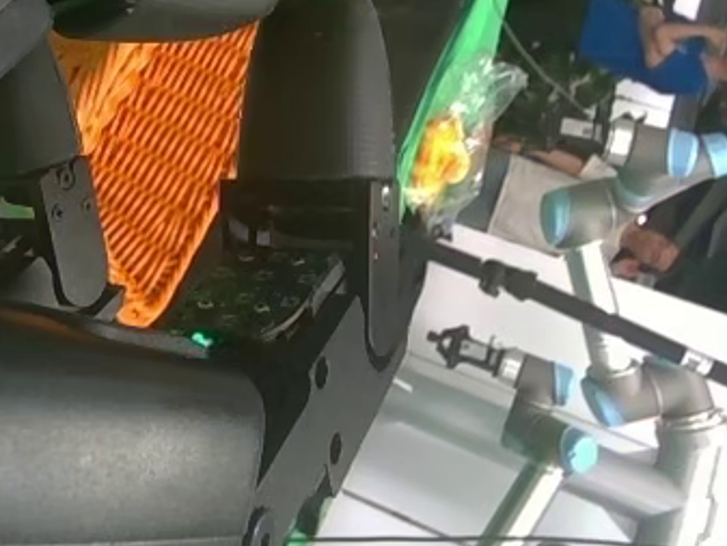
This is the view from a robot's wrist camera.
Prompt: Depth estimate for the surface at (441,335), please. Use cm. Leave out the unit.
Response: 160.3

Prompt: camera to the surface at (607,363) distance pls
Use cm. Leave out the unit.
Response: 176.5

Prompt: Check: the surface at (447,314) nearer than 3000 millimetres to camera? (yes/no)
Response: Yes.

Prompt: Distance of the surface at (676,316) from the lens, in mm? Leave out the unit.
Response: 2097

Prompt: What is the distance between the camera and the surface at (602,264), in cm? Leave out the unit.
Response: 169.9

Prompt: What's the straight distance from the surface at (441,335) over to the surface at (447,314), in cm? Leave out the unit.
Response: 38.4

